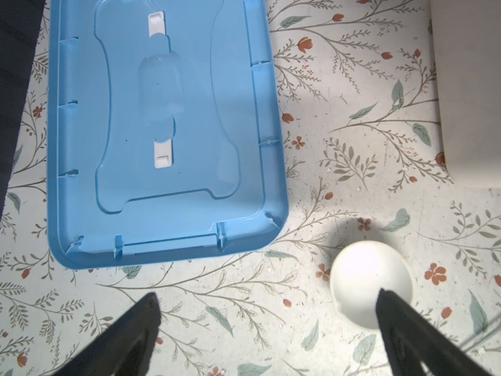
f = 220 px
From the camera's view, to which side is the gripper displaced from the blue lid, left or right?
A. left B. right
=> B.
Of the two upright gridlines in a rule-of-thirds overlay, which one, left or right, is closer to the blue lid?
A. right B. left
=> B.
